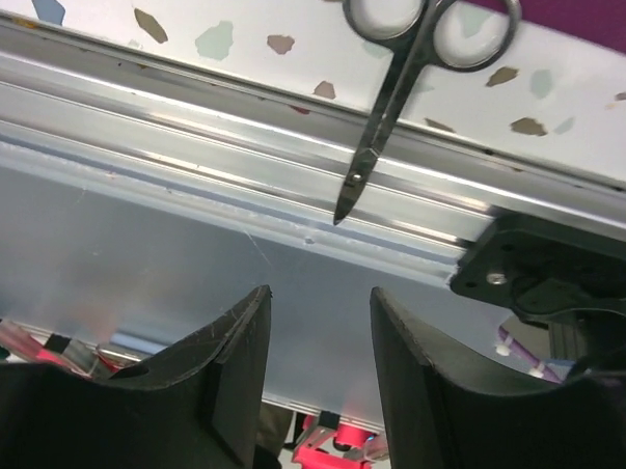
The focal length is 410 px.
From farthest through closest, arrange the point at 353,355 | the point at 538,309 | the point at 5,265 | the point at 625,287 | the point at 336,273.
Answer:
the point at 5,265 → the point at 353,355 → the point at 336,273 → the point at 538,309 → the point at 625,287

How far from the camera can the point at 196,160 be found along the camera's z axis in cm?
21.1

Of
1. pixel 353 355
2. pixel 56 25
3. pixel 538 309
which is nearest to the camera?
pixel 56 25

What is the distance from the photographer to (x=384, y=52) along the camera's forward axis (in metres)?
0.142

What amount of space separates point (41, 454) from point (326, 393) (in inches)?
20.60

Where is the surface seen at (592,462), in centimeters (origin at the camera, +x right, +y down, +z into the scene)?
(2.3, 1.8, 3.2)

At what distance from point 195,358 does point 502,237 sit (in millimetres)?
160

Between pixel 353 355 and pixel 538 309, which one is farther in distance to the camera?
pixel 353 355

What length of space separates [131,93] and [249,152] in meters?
0.058

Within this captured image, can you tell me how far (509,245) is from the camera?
19.6cm

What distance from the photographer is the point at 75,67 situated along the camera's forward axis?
0.600 feet

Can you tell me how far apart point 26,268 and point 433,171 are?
16.64 inches

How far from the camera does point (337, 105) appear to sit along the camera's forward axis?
0.165 m

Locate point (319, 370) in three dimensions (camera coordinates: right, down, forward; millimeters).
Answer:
(7, 151, 448)

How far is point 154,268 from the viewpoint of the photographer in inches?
13.20

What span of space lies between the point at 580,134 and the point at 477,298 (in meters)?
0.118

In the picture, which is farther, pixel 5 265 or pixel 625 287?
pixel 5 265

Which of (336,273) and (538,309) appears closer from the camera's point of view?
(538,309)

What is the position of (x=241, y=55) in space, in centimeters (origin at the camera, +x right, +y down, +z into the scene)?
(-2.7, -6.8, 15.7)

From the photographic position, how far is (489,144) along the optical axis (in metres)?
0.162

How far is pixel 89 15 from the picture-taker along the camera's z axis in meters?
0.160

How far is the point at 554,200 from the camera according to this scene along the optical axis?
0.175 metres
